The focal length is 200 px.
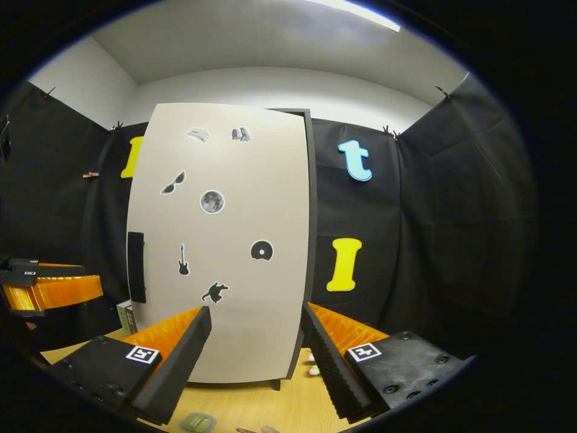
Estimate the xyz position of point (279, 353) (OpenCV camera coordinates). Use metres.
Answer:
(-0.002, 0.369, 0.353)

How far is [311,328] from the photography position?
0.114 metres

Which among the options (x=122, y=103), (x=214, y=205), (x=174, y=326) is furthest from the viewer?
(x=122, y=103)

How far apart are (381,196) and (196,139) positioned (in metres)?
0.966

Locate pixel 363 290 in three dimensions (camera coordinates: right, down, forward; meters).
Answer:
(0.427, 0.442, 0.922)

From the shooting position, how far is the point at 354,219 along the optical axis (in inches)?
37.68

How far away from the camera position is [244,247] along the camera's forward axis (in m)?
0.362

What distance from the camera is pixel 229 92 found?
0.991 meters

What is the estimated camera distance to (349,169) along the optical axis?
990 mm

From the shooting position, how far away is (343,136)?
102.3 cm

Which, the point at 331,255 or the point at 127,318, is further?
the point at 331,255

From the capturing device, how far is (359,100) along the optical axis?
3.553 feet

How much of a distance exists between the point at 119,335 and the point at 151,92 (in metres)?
1.857

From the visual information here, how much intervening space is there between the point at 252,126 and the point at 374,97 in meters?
1.315

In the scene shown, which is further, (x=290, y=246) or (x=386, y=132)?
(x=386, y=132)

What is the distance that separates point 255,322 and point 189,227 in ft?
0.869

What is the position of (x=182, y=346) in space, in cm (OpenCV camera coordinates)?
(-5.5, 8.4, 7.3)

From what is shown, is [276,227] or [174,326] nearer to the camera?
[174,326]

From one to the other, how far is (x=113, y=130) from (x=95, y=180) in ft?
1.387

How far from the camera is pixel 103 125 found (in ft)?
2.341

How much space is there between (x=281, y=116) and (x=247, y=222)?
30.5cm

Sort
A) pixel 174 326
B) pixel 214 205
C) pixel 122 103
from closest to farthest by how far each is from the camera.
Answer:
1. pixel 174 326
2. pixel 214 205
3. pixel 122 103

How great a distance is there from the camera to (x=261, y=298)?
0.358 metres
